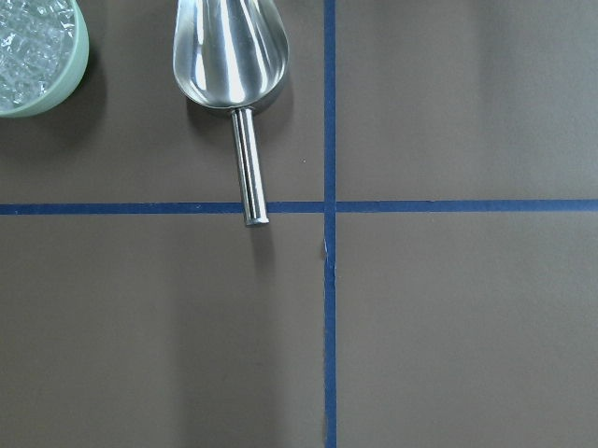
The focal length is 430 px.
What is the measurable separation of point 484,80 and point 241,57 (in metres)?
0.215

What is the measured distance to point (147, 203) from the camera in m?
0.393

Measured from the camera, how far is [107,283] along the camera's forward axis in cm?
39.1

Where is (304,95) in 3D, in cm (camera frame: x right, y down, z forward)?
(0.4, -11.5, 39.1)

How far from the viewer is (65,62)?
0.360 meters

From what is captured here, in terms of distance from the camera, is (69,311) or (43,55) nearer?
(43,55)

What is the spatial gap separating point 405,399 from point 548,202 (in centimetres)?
21.3

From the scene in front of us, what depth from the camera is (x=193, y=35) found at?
0.371 meters

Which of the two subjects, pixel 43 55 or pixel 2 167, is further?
pixel 2 167

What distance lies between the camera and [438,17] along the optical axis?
0.388m

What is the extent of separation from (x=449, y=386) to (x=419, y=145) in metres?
0.213

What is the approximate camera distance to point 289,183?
0.388m

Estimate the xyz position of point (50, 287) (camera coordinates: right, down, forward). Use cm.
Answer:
(-22.7, 6.0, 39.3)

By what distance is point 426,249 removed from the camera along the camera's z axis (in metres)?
0.380

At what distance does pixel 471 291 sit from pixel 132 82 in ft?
1.177

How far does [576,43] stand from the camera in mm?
382

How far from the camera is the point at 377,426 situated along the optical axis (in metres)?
0.374

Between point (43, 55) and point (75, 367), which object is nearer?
point (43, 55)

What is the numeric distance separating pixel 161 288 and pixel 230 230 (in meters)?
0.082

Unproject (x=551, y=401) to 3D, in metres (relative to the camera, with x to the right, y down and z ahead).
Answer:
(0.216, 0.154, 0.369)

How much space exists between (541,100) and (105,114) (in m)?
0.393
